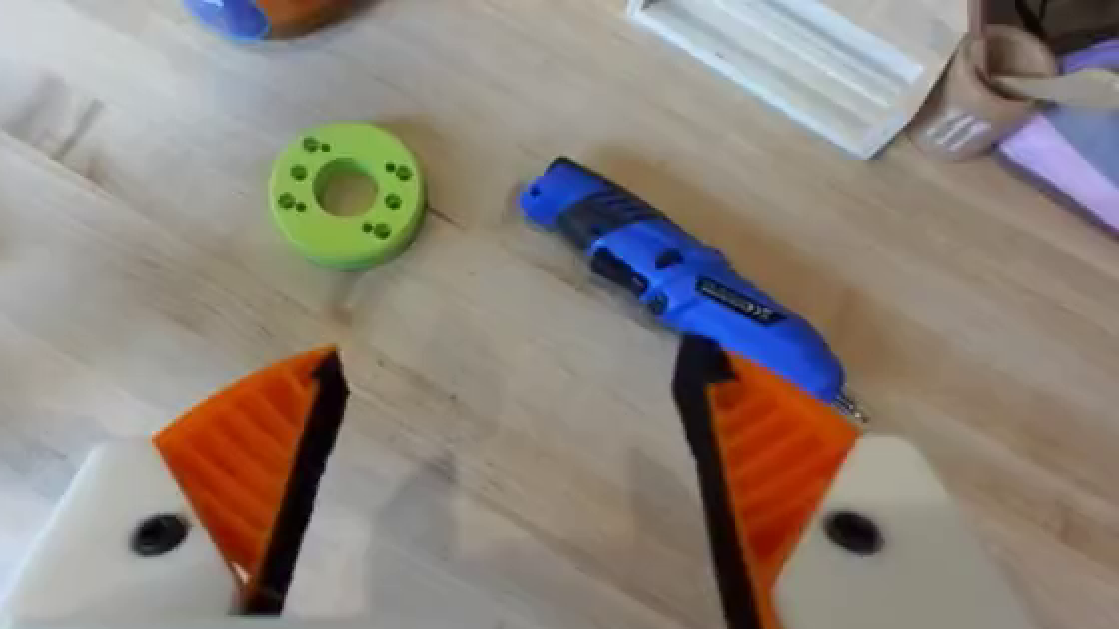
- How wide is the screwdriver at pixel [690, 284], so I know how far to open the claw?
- 5.1 cm.
